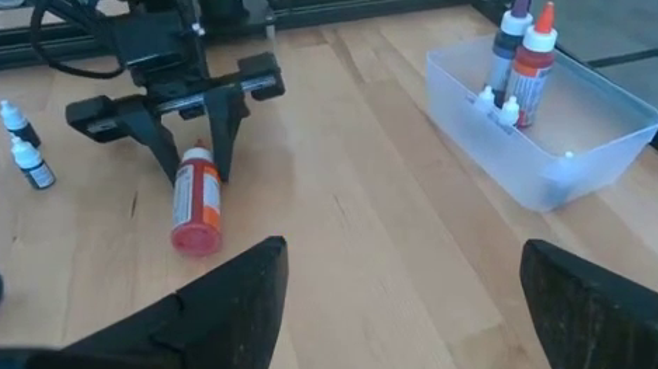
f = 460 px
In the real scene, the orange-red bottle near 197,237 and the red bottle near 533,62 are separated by 33 centimeters, point to point.
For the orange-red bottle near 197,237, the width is 3 centimeters.
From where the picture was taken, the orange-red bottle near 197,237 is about 34 centimeters away.
